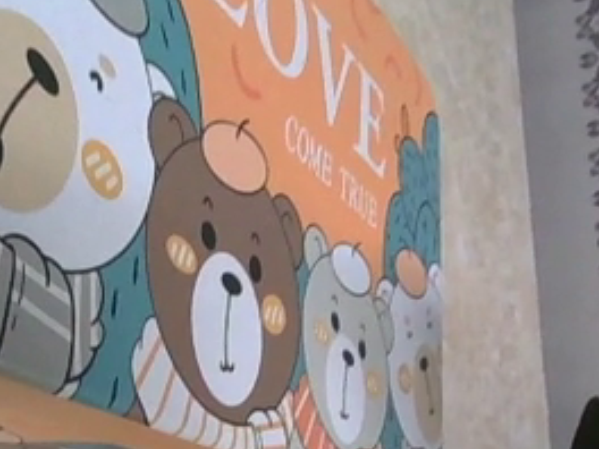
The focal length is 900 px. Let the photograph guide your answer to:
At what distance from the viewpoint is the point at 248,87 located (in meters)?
0.171

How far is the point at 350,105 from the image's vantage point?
0.710 feet

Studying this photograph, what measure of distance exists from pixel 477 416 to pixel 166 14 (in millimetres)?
410

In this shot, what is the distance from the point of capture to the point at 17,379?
10.3cm

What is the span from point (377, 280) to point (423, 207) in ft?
0.148

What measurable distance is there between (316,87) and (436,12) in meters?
0.378

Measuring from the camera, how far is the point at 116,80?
0.439ft

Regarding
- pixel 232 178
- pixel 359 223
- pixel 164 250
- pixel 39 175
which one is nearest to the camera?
pixel 39 175

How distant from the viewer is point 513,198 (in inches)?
26.21

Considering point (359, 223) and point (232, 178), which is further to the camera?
point (359, 223)

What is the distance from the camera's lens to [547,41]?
2.649ft

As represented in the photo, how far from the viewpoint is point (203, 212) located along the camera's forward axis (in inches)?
5.86

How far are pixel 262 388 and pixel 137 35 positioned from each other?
2.47 inches

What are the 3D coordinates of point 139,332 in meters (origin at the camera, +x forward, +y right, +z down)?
(0.127, -0.023, 0.016)

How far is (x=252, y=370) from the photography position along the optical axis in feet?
0.508

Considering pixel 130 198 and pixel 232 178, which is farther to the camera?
pixel 232 178

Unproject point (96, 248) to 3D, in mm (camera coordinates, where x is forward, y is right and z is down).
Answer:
(122, -28, 3)

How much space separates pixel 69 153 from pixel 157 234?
2.2cm

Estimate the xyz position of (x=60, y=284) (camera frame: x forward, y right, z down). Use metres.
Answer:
(0.113, -0.031, 0.008)

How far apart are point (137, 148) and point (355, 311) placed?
8.0 centimetres

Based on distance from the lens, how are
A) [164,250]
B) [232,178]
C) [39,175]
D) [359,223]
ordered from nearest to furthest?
[39,175]
[164,250]
[232,178]
[359,223]

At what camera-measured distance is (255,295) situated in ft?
0.526

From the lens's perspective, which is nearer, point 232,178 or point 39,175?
point 39,175
